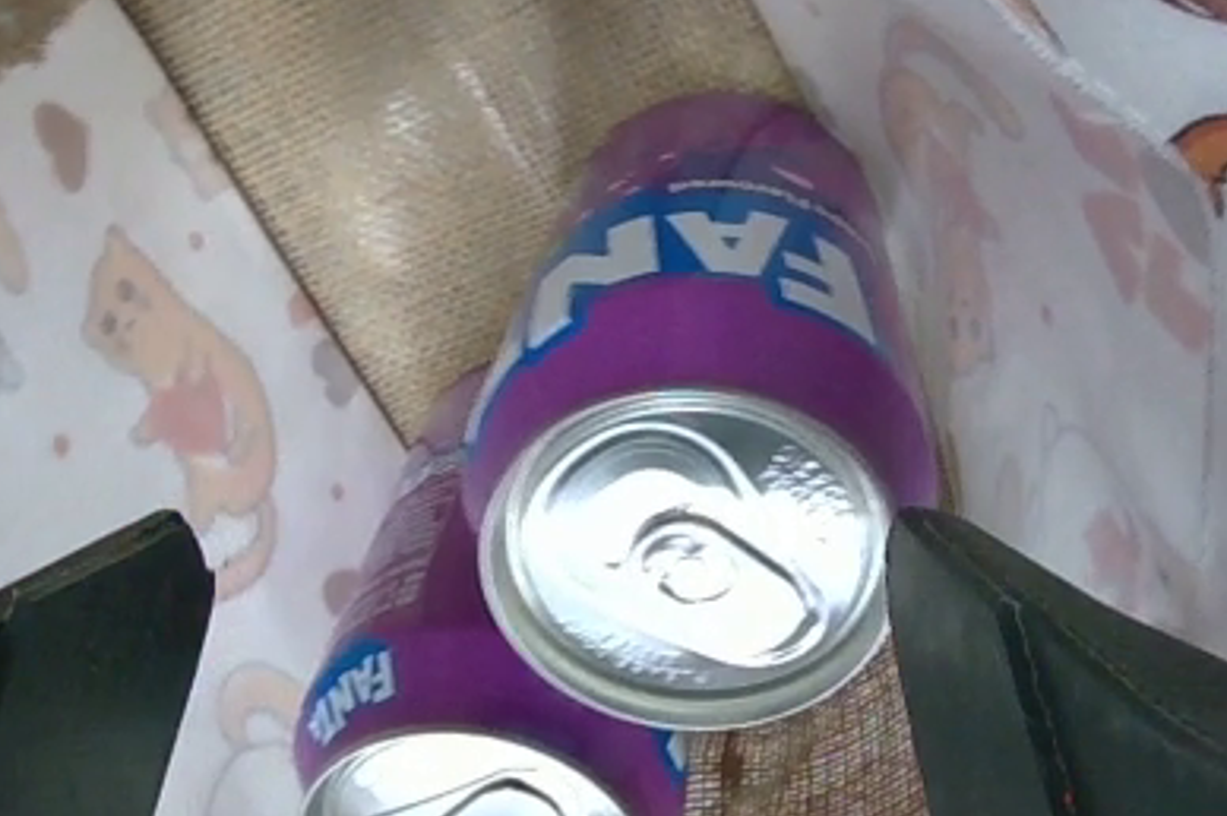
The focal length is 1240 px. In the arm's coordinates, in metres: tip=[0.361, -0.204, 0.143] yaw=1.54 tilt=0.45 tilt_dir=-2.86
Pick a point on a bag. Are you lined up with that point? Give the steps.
Bag: at (374, 90)
Going straight down, the gripper lands at: (563, 490)
Error right in the picture ≈ -0.057 m
Error up in the picture ≈ 0.026 m
Picture right, in the arm's axes = (cos(yaw), sin(yaw)) = (cos(1.54), sin(1.54)) = (0.031, 1.000)
Picture up, in the arm's axes = (-sin(yaw), cos(yaw)) = (-1.000, 0.031)
Move = error right × picture right + error up × picture up = -0.057 × (0.031, 1.000) + 0.026 × (-1.000, 0.031) = (-0.028, -0.056) m
Goal = tip + move = (0.361, -0.204) + (-0.028, -0.056) = (0.333, -0.260) m
Length of the move = √((-0.028)² + (-0.056)²) = 0.063 m
Lined up (within 0.02 m)? 0.063 ≥ 0.02, so no
